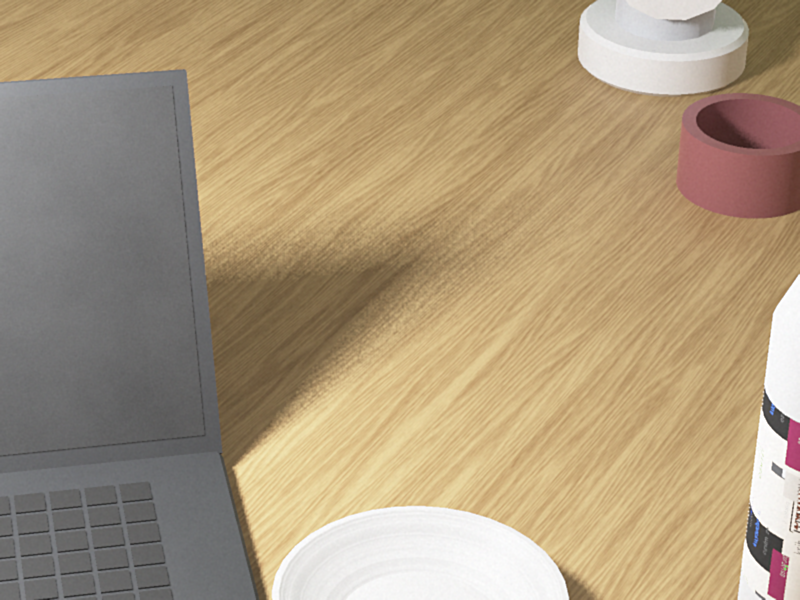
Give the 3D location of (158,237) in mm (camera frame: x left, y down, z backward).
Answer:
(135, -35, -1282)

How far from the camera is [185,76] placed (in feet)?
4.23

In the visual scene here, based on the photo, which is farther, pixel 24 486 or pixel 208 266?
pixel 208 266

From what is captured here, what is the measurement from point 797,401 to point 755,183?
0.49 meters

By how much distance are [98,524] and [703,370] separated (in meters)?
0.39

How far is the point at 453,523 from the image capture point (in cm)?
121.8

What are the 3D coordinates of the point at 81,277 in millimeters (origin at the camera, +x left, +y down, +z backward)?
(177, -12, -1273)

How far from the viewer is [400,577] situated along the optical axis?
1.20m

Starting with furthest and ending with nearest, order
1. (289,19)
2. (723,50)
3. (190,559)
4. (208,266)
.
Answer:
1. (289,19)
2. (723,50)
3. (208,266)
4. (190,559)

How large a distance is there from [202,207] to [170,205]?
265 mm

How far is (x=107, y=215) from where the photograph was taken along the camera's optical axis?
1.28m

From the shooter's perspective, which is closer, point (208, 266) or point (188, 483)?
point (188, 483)

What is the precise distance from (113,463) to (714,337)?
39.0 cm

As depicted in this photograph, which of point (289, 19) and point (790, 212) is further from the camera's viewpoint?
point (289, 19)

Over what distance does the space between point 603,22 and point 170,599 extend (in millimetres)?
728

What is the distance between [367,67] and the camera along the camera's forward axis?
5.716 feet

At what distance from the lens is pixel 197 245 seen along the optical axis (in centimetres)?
128.6

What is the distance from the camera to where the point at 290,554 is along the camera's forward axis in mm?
1186

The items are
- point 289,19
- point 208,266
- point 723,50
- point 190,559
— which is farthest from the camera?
point 289,19

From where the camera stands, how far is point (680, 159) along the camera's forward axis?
1576mm

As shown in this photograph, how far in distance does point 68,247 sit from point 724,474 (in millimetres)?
389

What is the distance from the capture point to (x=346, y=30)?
1.80 m

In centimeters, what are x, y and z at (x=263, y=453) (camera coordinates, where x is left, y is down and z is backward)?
(7.8, 8.7, -130.3)
